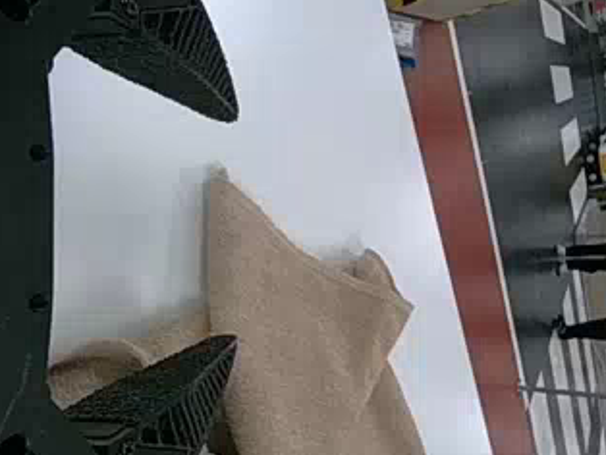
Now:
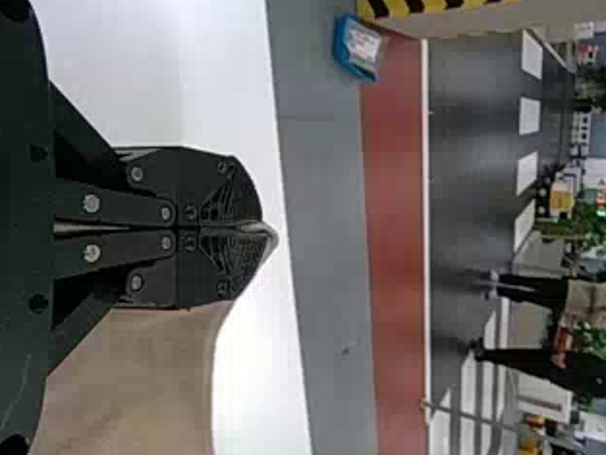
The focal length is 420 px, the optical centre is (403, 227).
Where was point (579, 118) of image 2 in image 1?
out of view
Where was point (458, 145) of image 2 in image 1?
[501, 124]
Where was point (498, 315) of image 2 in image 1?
[572, 289]
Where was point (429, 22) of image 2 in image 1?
[452, 2]
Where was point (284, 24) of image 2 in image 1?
hidden
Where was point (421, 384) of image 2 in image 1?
[514, 369]
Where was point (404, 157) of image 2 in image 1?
[454, 140]
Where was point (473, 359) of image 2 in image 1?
[558, 338]
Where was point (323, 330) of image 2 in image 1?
hidden
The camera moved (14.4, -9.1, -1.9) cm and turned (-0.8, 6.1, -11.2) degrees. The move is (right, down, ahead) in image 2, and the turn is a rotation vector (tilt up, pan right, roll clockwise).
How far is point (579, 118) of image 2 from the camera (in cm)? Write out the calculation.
Same point in image 1: out of view, so can't triangulate
Estimated depth ≈ 1398.9 cm
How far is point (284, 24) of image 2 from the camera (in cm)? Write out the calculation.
Same point in image 1: hidden, so can't triangulate
Estimated depth ≈ 164.5 cm
